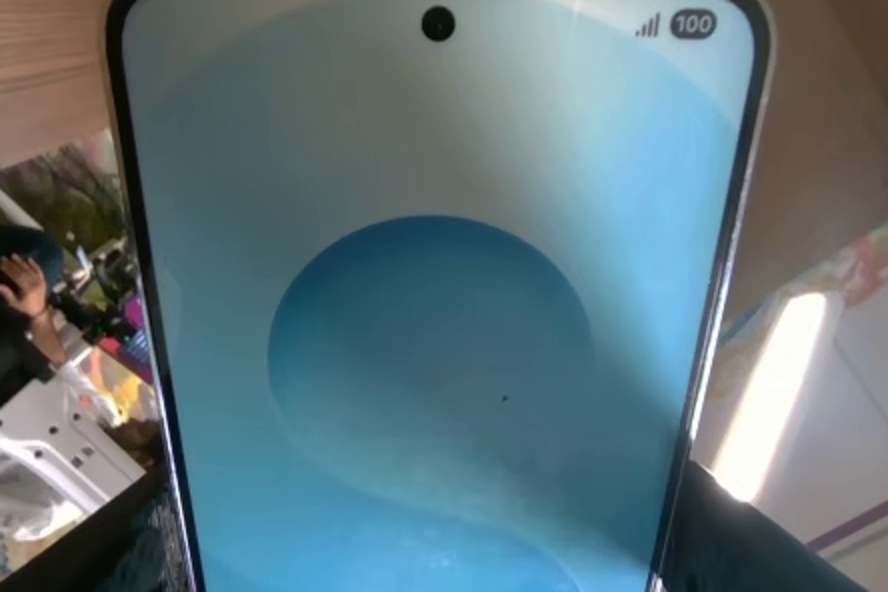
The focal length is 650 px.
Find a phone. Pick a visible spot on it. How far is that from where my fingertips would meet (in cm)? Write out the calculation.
Where the fingertips would meet: pixel (418, 497), depth ≈ 9.5 cm
Phone: pixel (435, 145), depth ≈ 7.4 cm
Forward = object depth − fingertip depth = 7.4 − 9.5 = -2.1 cm
Right of the fingertips ≈ 0.2 cm
Down from the fingertips ≈ -4.8 cm
Straight-line distance = √(forward² + right² + down²) = √((-2.1)² + 0.2² + (-4.8)²) = 5.2 cm
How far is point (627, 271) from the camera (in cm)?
7.9
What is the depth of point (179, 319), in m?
0.080
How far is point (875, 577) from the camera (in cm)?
275.5
